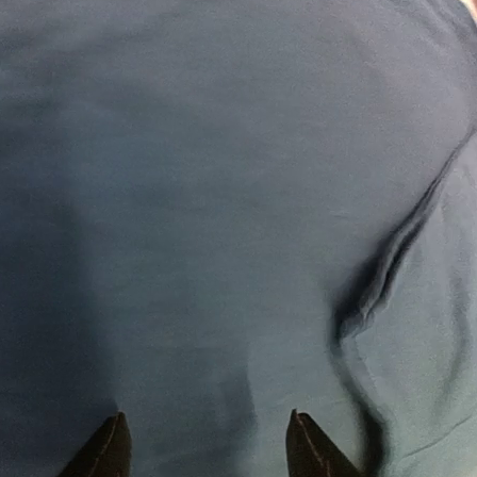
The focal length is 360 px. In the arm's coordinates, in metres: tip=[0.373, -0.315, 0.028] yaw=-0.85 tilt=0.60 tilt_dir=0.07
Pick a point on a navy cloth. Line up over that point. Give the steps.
Navy cloth: at (206, 210)
Spot straight below the gripper: (187, 411)
Error right in the picture ≈ 0.008 m
Error up in the picture ≈ 0.066 m
Picture right, in the arm's axes = (cos(yaw), sin(yaw)) = (cos(-0.85), sin(-0.85)) = (0.660, -0.751)
Picture up, in the arm's axes = (-sin(yaw), cos(yaw)) = (0.751, 0.660)
Move = error right × picture right + error up × picture up = 0.008 × (0.660, -0.751) + 0.066 × (0.751, 0.660) = (0.055, 0.038) m
New position = tip + move = (0.373, -0.315) + (0.055, 0.038) = (0.428, -0.277) m
Length of the move = √(0.055² + 0.038²) = 0.067 m
Already lined up (within 0.02 m)? 0.067 ≥ 0.02, so no
